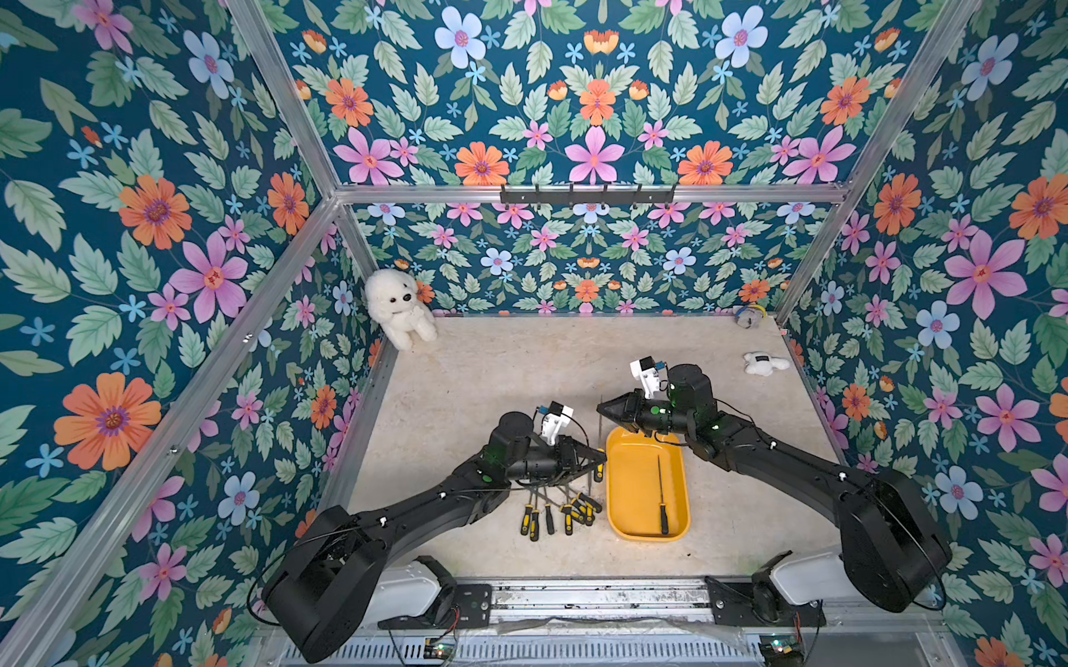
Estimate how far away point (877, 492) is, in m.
0.48
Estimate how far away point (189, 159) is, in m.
0.61
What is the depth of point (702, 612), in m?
0.75
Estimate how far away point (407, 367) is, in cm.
111.8
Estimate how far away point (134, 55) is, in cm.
53.7
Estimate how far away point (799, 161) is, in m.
0.91
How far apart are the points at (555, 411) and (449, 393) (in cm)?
41.3
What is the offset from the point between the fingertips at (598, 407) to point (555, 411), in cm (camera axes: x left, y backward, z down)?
8.3, 4.6, 0.1
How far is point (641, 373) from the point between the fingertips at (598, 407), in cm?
11.0
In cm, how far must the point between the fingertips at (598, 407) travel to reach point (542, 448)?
19.0
